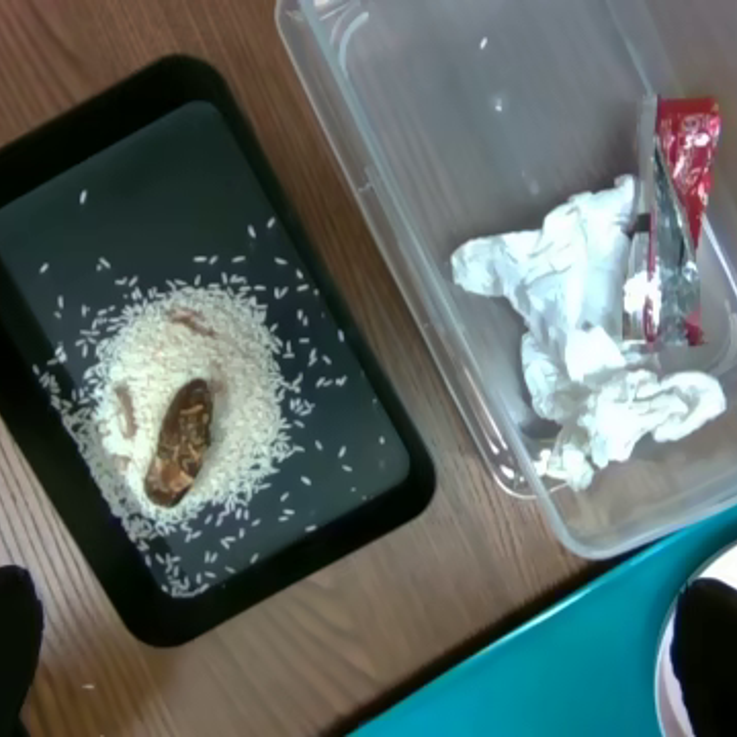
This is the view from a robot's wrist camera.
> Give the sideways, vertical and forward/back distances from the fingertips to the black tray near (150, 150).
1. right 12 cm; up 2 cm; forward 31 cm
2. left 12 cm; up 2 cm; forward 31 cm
2
